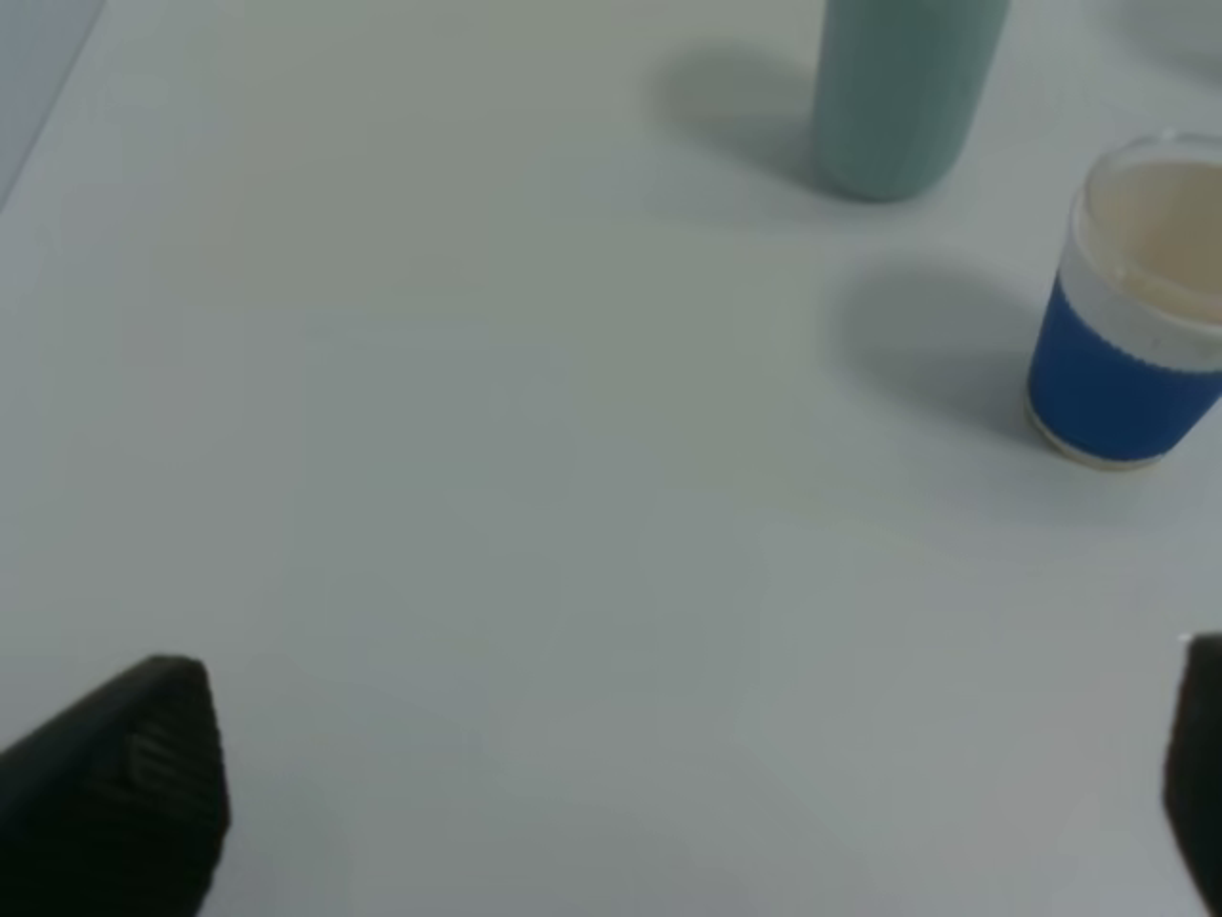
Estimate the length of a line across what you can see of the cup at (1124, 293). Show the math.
Real span ≈ 10.0 cm
Endpoints: (1124, 148), (1124, 465)
Apparent span = 465 − 148 = 317 px
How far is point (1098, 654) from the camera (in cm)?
33.8
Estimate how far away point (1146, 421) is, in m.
0.358
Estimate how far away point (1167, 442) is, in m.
0.370
